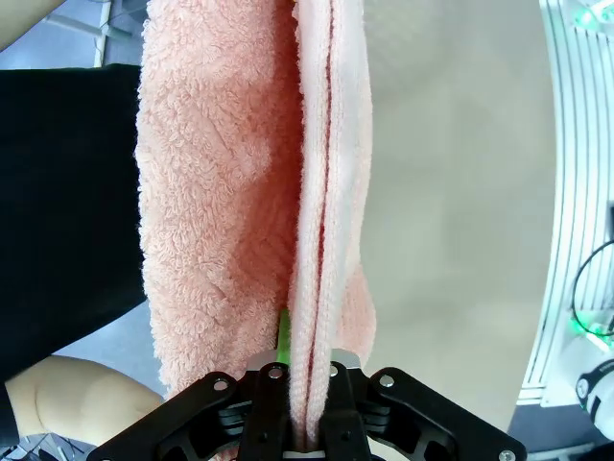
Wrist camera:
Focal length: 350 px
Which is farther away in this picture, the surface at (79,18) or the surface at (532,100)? the surface at (79,18)
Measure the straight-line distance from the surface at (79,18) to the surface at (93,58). approx. 377 millimeters
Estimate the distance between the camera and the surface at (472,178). approx. 455 millimeters
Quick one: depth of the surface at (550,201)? approx. 429 millimeters
